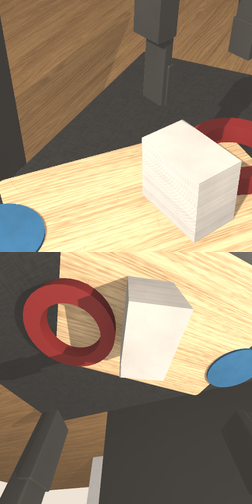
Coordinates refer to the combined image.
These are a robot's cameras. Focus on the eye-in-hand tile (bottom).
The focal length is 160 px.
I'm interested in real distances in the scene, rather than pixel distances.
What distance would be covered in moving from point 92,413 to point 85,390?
8.8 centimetres

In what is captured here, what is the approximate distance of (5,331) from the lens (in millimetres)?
227

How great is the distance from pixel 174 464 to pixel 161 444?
0.079 m

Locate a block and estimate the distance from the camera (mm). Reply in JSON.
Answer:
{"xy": [151, 327], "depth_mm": 139}

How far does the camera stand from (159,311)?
128mm

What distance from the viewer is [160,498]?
0.482 meters

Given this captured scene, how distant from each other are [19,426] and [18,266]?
213.6cm

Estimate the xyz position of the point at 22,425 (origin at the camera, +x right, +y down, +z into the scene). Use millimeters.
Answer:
(-1217, 553, 1826)

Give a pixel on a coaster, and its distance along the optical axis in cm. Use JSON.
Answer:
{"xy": [232, 368], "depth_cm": 27.3}

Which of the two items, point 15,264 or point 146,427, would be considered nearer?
point 15,264

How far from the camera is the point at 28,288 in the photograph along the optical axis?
0.615 feet

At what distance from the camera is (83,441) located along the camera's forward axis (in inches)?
84.81

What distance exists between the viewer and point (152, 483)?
1.688 feet

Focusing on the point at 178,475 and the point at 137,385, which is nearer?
the point at 137,385

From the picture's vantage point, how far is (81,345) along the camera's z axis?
245 mm

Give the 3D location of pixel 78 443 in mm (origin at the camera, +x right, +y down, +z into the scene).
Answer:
(-679, 931, 2211)

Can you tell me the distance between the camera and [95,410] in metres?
0.377

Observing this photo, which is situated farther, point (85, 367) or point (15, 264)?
point (85, 367)

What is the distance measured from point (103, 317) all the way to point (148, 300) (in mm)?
76
